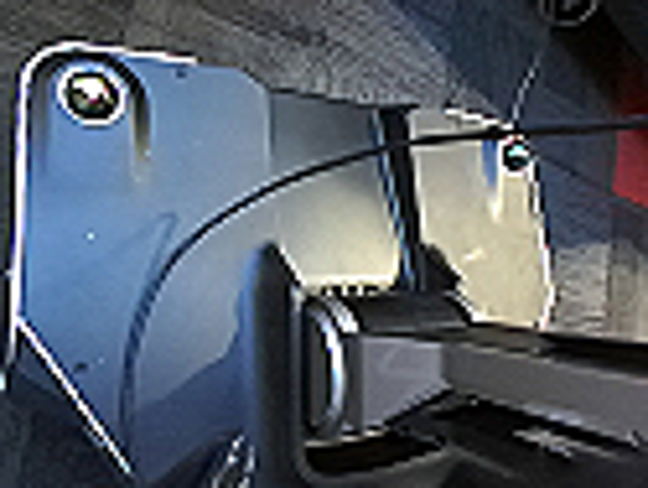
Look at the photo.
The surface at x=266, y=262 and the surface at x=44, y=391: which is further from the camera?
the surface at x=266, y=262
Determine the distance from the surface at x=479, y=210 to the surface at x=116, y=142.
46.7 centimeters
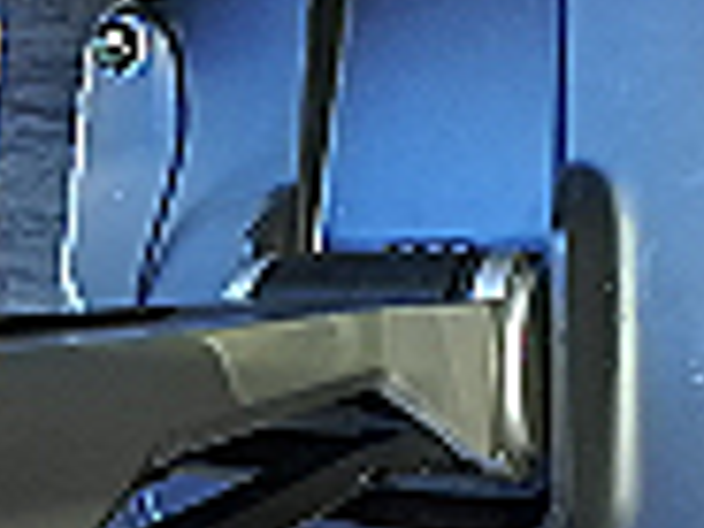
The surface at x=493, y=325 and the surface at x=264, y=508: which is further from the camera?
the surface at x=493, y=325
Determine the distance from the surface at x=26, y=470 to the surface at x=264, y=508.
9.1 centimeters
